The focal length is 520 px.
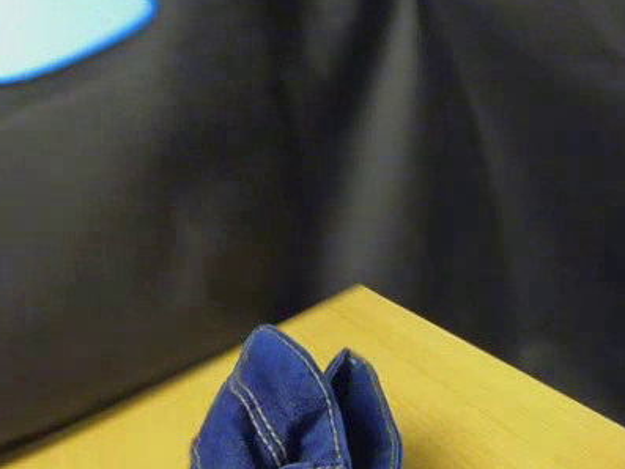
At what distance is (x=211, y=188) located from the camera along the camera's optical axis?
0.532 metres

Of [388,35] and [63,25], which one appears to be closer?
[63,25]

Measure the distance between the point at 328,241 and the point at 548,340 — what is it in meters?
0.397

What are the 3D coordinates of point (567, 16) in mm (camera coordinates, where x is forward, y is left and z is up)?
(473, -298, 289)

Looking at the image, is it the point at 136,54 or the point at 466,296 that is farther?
the point at 466,296

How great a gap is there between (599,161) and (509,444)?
40.6 cm

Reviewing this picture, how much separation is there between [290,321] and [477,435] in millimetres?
300

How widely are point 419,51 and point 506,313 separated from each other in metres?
0.465

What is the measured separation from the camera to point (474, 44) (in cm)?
57.0

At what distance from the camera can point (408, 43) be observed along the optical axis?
62.0 cm

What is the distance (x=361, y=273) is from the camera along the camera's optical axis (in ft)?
2.257

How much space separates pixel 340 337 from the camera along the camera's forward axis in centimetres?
52.4

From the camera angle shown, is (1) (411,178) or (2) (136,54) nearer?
(2) (136,54)

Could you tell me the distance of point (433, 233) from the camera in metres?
0.724

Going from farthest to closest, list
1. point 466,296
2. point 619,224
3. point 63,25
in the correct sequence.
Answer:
point 466,296, point 619,224, point 63,25

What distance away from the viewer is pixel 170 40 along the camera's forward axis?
0.464 meters

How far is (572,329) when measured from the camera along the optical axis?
2.223ft

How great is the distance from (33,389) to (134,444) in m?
0.130

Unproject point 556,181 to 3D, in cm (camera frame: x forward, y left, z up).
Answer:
(59.2, -31.5, 8.3)

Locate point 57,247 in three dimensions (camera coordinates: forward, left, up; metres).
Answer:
(0.434, 0.241, -0.011)

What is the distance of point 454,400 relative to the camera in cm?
38.6

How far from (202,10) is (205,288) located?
0.350 meters

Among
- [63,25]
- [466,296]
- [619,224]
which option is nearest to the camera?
[63,25]
